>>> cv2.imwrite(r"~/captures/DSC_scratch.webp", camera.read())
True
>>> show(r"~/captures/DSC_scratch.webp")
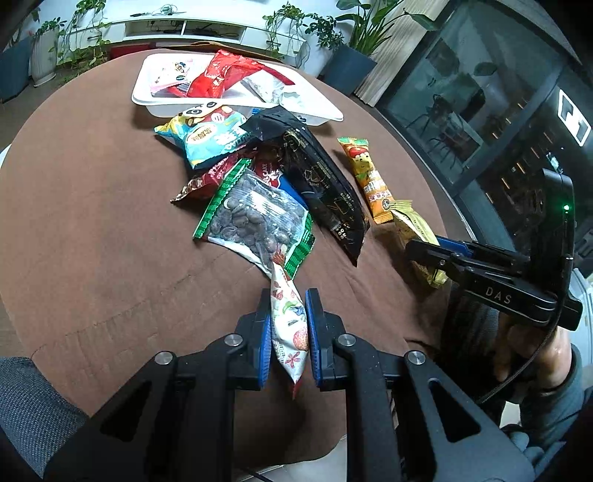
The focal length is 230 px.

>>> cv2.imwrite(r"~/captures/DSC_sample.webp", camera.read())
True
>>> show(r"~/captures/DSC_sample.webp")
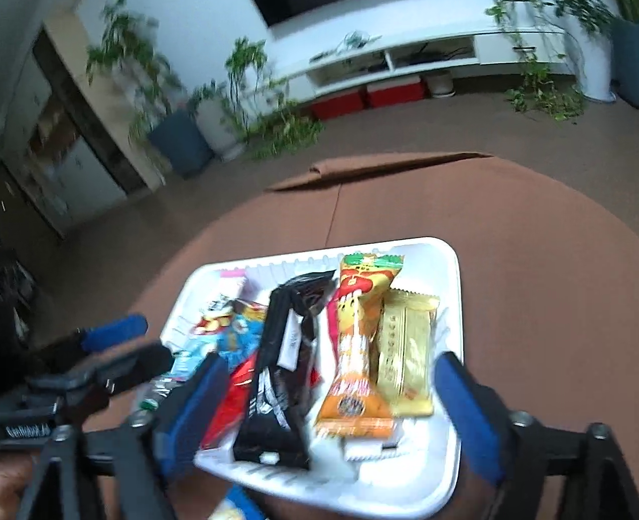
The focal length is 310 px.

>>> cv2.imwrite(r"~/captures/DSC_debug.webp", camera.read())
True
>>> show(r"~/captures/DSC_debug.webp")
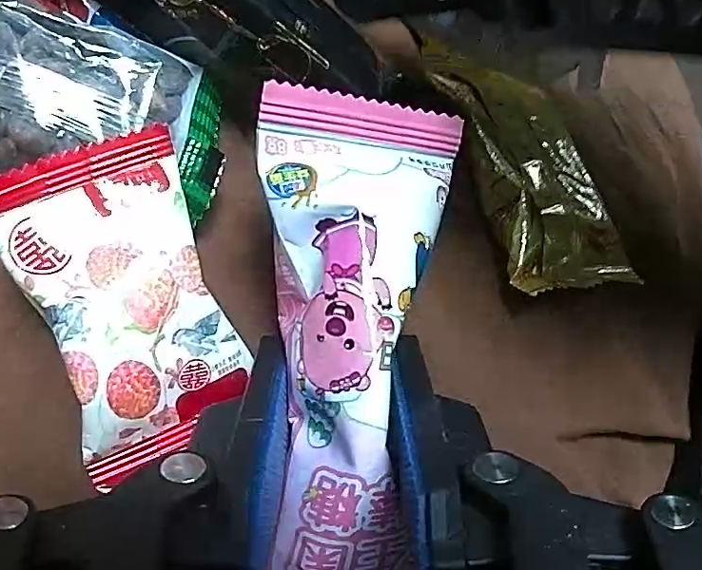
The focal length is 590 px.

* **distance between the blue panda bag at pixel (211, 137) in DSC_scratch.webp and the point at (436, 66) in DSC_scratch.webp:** 320.6 cm.
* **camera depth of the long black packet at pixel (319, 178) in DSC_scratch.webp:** 16.9 cm.
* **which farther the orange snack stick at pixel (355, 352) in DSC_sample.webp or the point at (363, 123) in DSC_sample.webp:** The point at (363, 123) in DSC_sample.webp.
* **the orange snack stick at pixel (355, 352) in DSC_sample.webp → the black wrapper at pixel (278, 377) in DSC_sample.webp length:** 4.5 cm.
